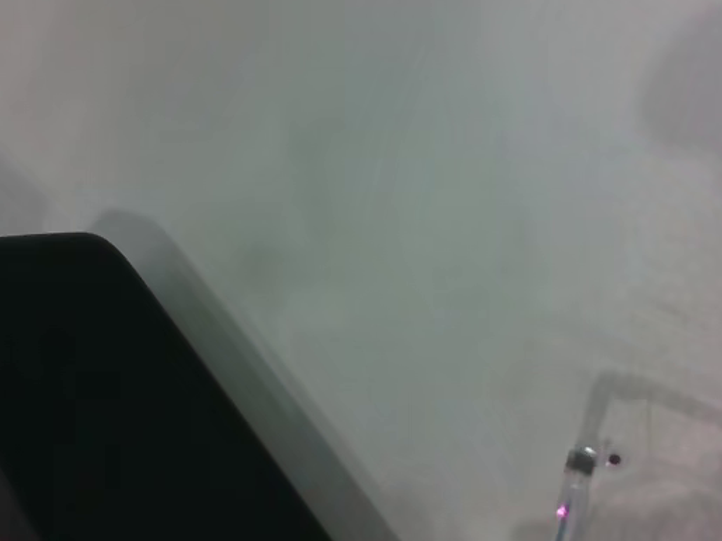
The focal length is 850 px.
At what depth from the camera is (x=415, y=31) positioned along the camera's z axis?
10.37 inches

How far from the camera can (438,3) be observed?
26.3 centimetres

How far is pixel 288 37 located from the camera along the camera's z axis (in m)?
0.274

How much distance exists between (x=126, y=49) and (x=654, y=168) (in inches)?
6.83

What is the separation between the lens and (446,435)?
0.775ft

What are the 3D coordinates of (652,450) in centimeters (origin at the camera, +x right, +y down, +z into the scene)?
(7.6, 4.7, 22.1)

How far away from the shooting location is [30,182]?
0.287 metres

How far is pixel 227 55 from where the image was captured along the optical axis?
27.8 centimetres

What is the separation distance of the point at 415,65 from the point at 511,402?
106mm

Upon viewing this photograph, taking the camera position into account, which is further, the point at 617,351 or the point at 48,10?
the point at 48,10

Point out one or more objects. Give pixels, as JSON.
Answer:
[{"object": "case", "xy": [108, 414]}]

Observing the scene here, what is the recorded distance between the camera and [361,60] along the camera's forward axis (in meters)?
0.266

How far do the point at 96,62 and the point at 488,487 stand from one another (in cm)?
18.9

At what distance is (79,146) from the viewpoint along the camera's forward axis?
0.285 metres

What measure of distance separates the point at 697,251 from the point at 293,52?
0.444 feet

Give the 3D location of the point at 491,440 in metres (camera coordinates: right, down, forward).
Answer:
(0.036, 0.047, 0.233)

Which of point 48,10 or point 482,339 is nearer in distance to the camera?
point 482,339
